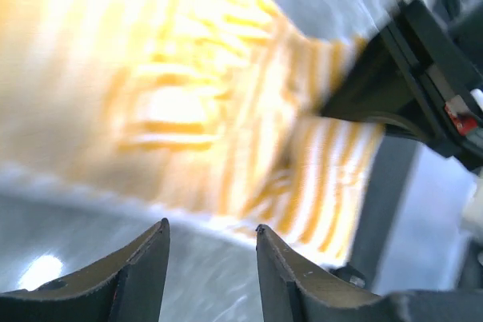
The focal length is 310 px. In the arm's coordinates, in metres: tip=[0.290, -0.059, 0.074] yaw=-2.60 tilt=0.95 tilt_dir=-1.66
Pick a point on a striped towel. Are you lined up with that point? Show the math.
Striped towel: at (169, 108)
Where the gripper would land if lowered vertically: (149, 206)
Gap right in the picture ~ 0.013 m
Gap up in the picture ~ 0.063 m
Picture right, in the arm's axes = (cos(yaw), sin(yaw)) = (cos(-2.60), sin(-2.60)) = (-0.857, -0.516)
Picture up, in the arm's axes = (-sin(yaw), cos(yaw)) = (0.516, -0.857)
Move = gap right * picture right + gap up * picture up = 0.013 * (-0.857, -0.516) + 0.063 * (0.516, -0.857) = (0.021, -0.061) m
New position = tip + move = (0.290, -0.059) + (0.021, -0.061) = (0.311, -0.120) m
Distance to move = sqrt(0.021**2 + (-0.061)**2) = 0.065 m
Lined up (within 0.02 m)? 0.065 >= 0.02, so no
